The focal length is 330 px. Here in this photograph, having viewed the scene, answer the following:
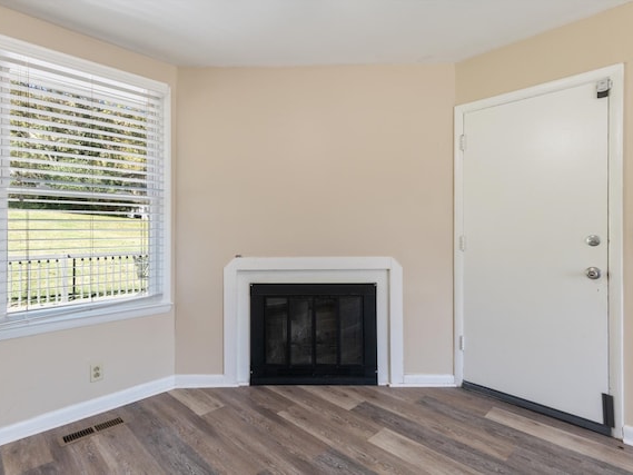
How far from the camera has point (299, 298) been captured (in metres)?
2.48

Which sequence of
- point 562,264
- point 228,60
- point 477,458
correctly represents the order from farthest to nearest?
1. point 228,60
2. point 562,264
3. point 477,458

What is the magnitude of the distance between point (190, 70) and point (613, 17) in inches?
103

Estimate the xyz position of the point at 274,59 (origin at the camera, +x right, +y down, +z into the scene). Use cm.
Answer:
(-31, -128, 235)

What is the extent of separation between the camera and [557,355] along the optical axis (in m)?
2.02

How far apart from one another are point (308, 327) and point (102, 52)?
7.62ft

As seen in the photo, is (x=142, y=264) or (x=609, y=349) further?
(x=142, y=264)

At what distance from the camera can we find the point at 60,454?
5.57ft

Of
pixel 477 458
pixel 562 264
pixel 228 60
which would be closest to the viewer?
pixel 477 458

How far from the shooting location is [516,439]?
5.96 ft

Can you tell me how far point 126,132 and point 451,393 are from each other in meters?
2.90

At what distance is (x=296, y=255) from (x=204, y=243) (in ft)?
2.28

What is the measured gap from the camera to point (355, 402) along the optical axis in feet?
7.28

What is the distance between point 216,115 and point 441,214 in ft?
5.98

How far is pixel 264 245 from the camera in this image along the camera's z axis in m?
2.46

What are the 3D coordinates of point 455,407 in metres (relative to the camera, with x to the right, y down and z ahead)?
(0.90, 1.11, 2.15)

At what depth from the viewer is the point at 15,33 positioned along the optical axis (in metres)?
1.79

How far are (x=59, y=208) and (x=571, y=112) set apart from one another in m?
3.12

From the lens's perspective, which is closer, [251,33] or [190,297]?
[251,33]

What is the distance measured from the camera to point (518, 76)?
84.4 inches

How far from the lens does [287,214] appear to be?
245 centimetres

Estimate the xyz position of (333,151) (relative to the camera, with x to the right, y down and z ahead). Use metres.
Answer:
(0.12, -0.64, 2.45)

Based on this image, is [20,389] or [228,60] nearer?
[20,389]
